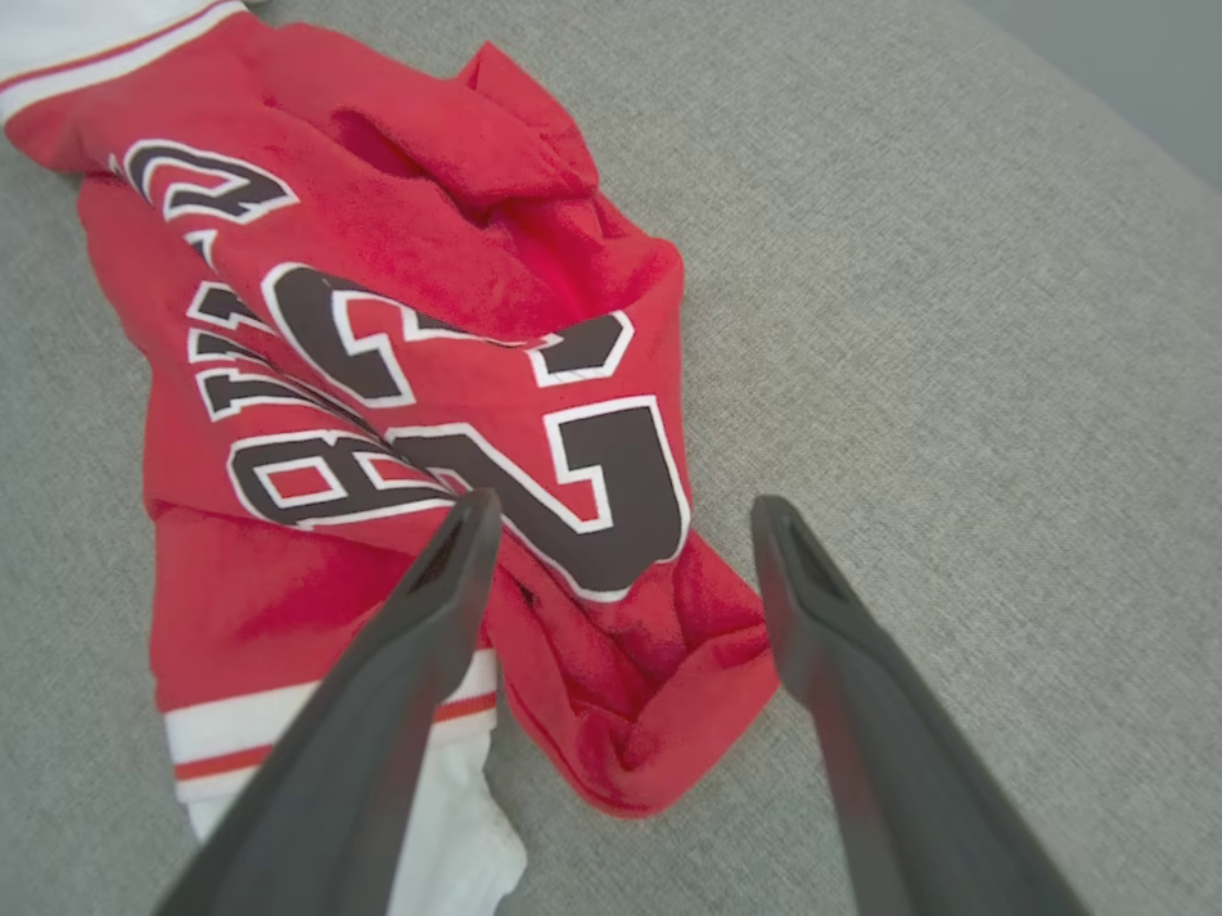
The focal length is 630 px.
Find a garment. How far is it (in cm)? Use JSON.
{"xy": [324, 290], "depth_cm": 13.8}
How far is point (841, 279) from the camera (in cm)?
20.2
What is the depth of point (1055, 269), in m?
0.21
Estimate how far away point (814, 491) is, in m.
0.18
